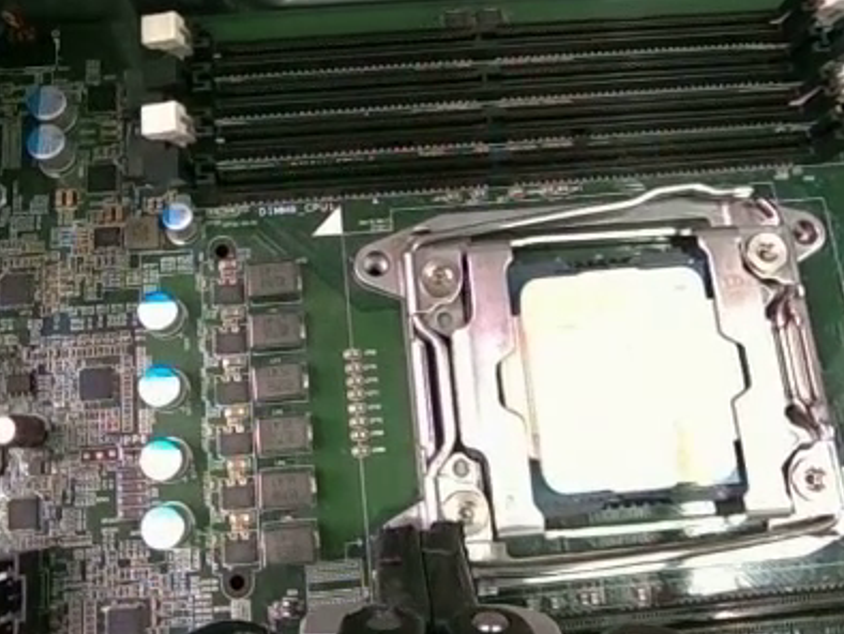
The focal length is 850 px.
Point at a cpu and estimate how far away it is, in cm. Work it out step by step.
Location: (626, 369)
Edge pixels: (502, 384), (742, 376)
Span in pixels = √((742 − 502)² + (384 − 376)²) = 240 px
Physical span ≈ 4.8 cm
Depth = focal length × physical span / span in pixels = 850 × 4.8 / 240 = 17.0 cm
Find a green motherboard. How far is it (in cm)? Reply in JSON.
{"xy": [88, 356], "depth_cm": 17.3}
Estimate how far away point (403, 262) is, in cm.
17.9
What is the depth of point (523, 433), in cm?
16.5
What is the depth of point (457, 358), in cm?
17.0
